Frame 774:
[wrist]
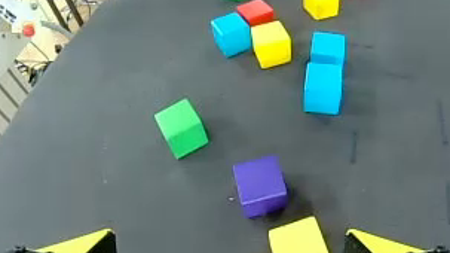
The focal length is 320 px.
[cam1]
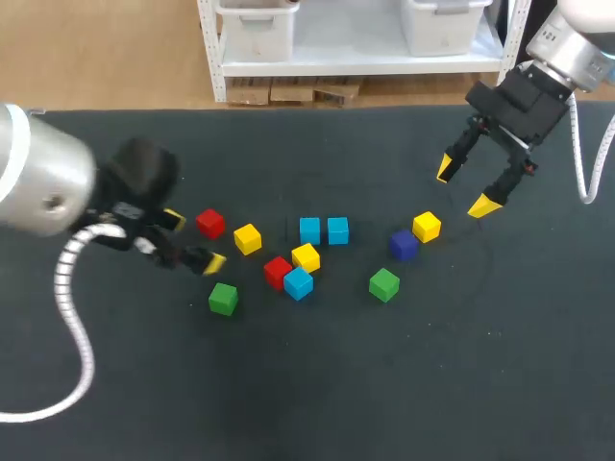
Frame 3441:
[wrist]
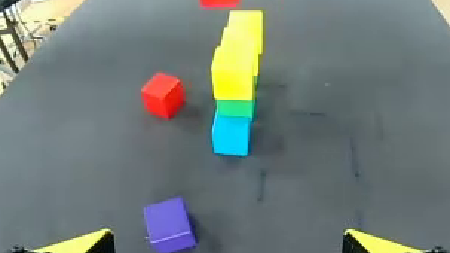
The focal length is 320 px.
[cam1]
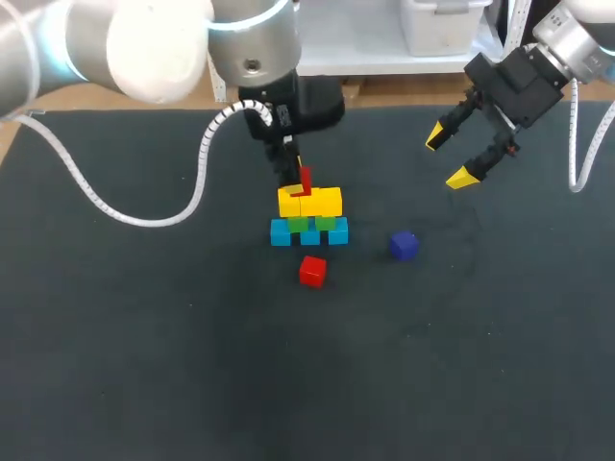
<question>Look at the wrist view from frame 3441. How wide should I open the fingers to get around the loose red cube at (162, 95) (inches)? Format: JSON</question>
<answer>{"answer_in": 1.7}</answer>
